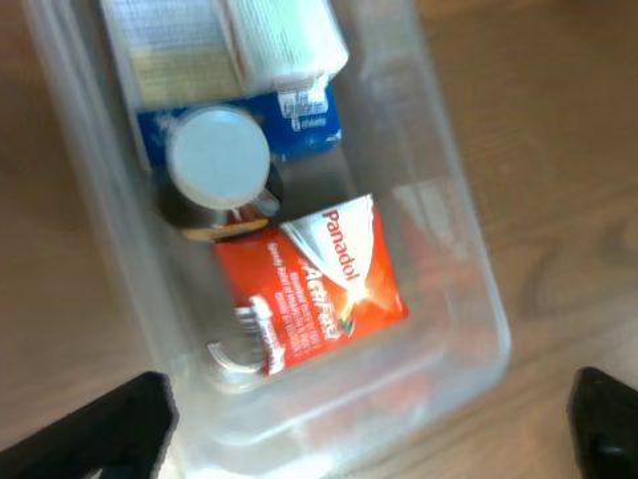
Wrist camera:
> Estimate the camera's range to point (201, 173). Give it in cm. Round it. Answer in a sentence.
The z-distance from the camera to point (201, 173) is 13 cm.
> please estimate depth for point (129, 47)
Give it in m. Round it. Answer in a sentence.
Point (129, 47) sits 0.21 m from the camera.
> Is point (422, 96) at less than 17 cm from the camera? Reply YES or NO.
NO
